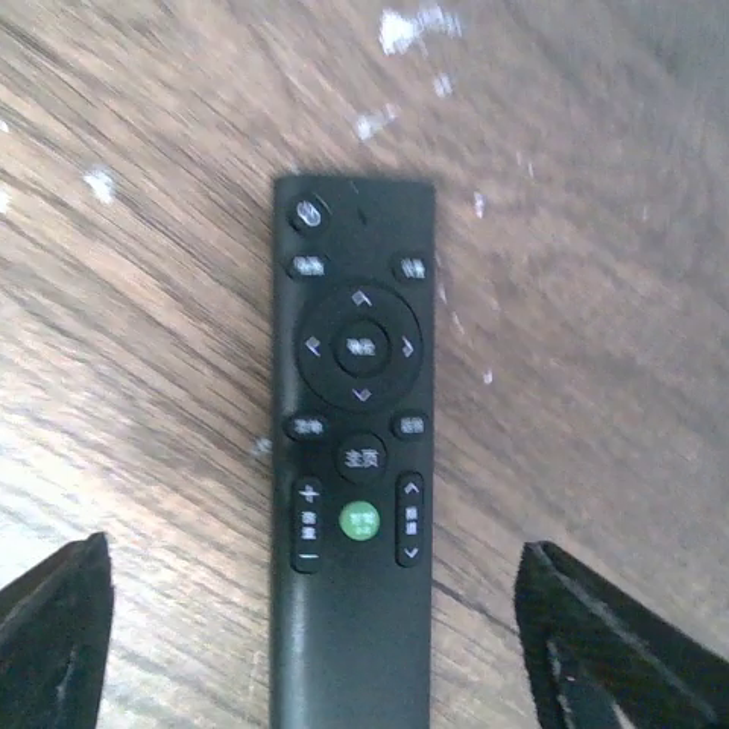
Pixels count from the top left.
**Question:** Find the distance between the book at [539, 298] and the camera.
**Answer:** Book not visible

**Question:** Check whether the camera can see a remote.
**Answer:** Yes

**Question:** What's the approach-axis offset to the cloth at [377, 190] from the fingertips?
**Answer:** Not in frame

